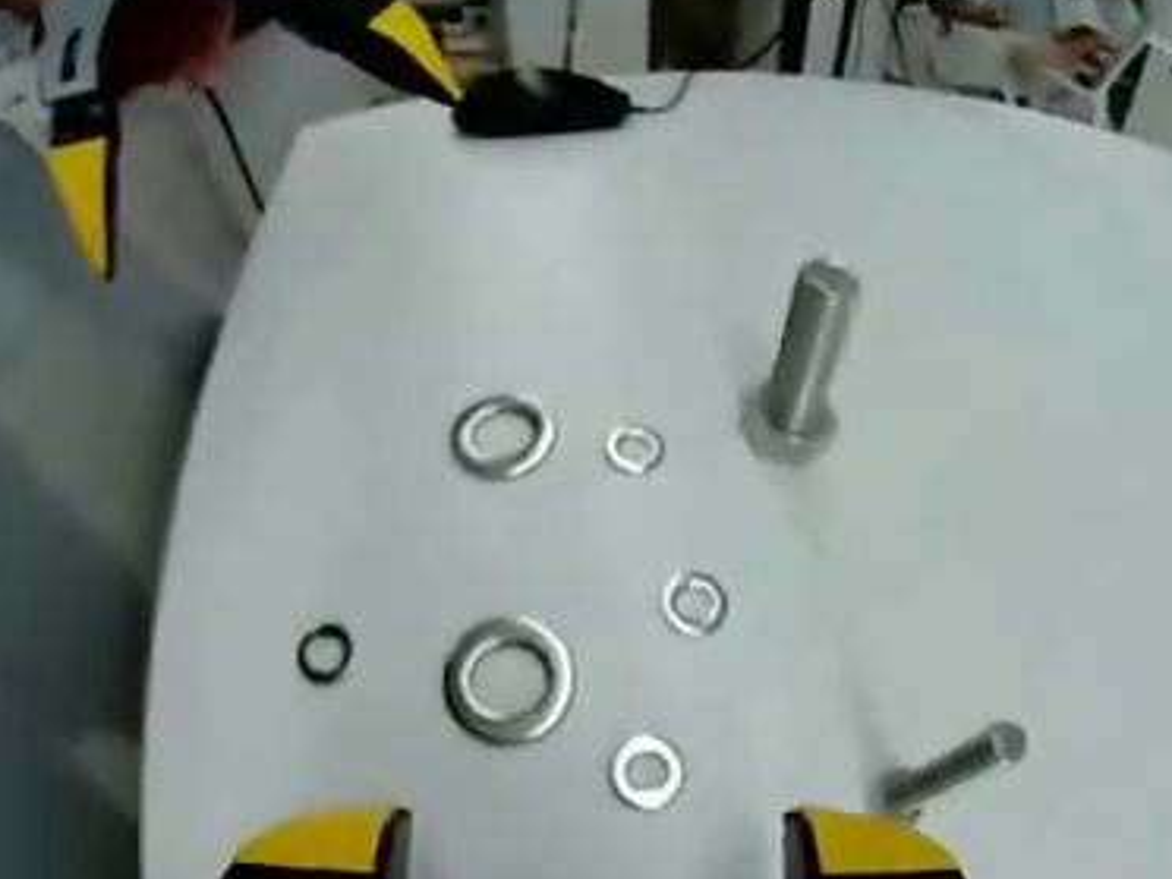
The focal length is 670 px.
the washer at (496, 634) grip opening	1.3 in
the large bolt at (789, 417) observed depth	8.0 in
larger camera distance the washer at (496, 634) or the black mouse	The black mouse
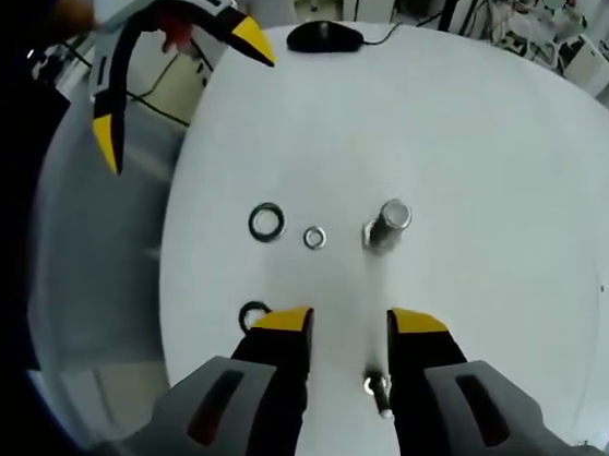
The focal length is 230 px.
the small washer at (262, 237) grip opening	1.3 in
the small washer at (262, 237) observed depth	7.5 in
